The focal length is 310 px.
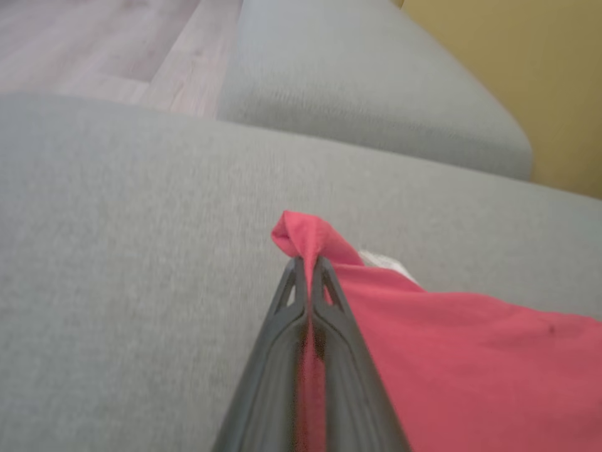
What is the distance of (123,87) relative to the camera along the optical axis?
966 millimetres

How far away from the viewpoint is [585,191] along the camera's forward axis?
53.5 centimetres

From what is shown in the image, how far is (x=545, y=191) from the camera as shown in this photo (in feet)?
1.104

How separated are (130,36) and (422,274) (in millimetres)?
1485

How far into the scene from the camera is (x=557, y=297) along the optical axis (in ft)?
0.658

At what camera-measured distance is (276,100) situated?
437 millimetres

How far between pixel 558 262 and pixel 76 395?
0.314 meters

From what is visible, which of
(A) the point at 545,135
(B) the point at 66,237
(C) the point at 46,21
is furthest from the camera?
(C) the point at 46,21

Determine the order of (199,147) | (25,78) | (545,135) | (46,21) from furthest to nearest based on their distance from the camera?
(46,21)
(25,78)
(545,135)
(199,147)

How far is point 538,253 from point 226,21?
186.2cm

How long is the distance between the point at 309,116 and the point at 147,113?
0.237 m

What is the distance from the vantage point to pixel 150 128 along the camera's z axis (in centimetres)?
24.6

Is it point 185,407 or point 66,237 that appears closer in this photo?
point 185,407

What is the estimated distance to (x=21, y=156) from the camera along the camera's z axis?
0.193m

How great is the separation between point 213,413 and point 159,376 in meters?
0.026

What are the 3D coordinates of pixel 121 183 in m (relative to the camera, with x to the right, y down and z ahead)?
(-0.111, -0.026, 0.191)

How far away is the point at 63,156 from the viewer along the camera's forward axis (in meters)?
0.200

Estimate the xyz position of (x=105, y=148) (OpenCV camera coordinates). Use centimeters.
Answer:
(-13.6, -5.4, 21.5)

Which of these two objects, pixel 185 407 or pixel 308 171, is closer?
pixel 185 407

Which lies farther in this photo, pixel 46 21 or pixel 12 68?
pixel 46 21

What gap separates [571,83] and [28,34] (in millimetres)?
1576

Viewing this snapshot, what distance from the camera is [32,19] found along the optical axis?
1.129 metres

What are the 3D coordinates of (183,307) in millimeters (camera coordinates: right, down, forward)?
(-55, 38, 142)
